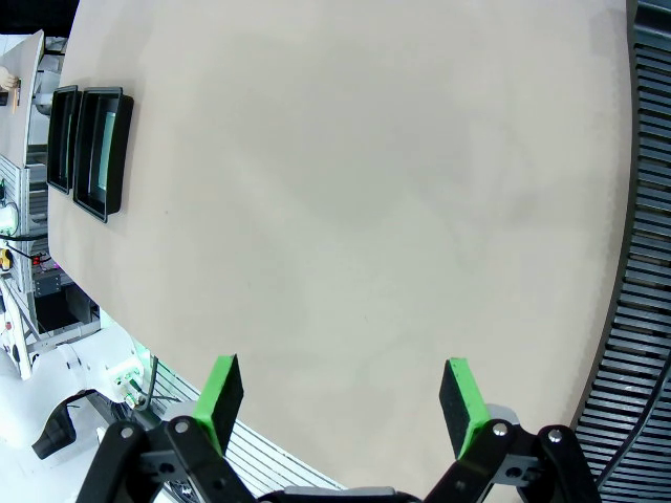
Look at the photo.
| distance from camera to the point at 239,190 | 36cm |
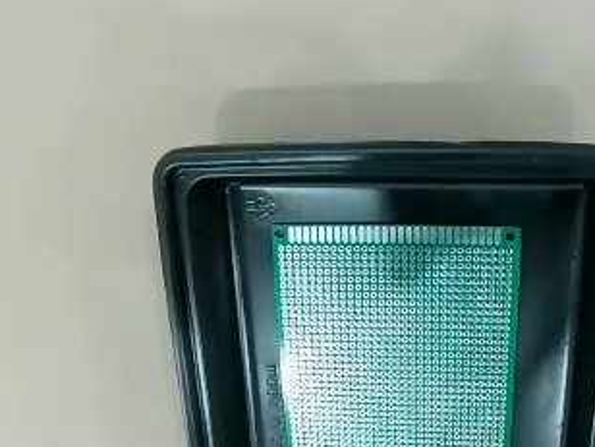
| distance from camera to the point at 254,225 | 23cm |
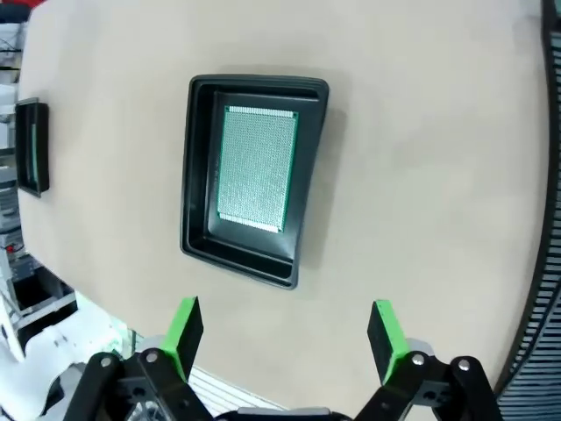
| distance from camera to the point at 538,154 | 20cm |
